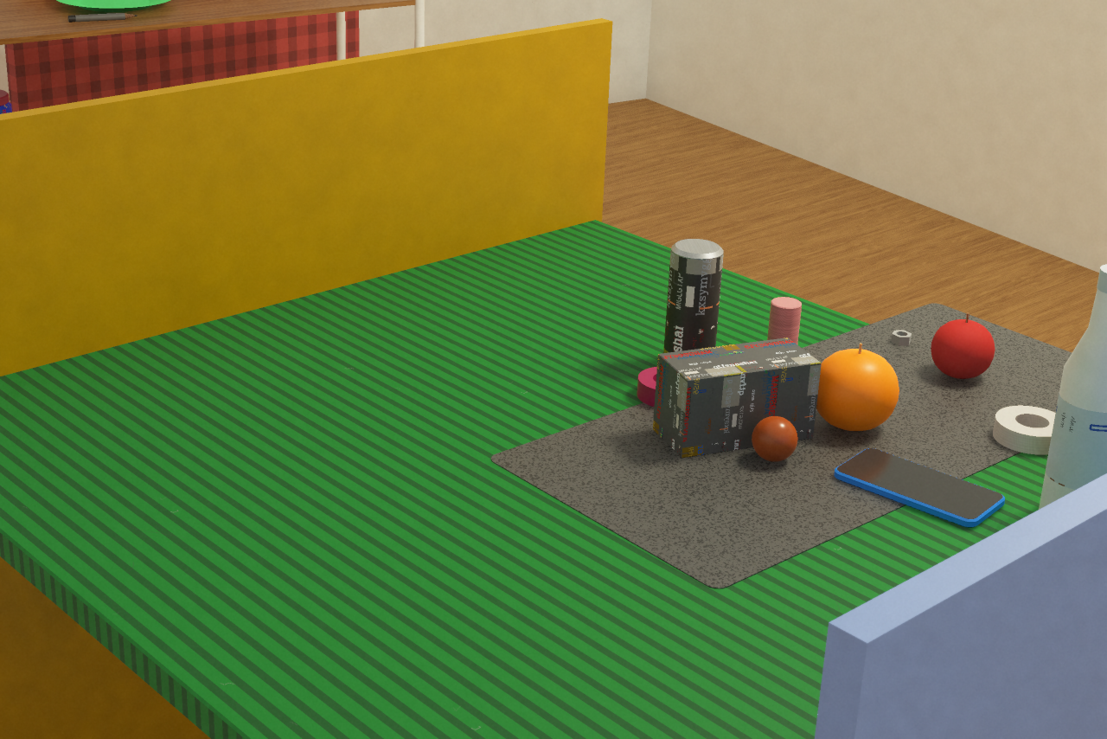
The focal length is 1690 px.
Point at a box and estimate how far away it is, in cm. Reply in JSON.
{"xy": [732, 394], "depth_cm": 155.4}
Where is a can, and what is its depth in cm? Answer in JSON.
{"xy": [693, 295], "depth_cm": 169.5}
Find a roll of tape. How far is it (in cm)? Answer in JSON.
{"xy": [1024, 428], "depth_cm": 160.4}
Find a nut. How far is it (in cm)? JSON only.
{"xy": [901, 337], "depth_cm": 182.7}
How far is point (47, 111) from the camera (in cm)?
161.7
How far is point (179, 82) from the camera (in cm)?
336.2
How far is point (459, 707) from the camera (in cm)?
119.1
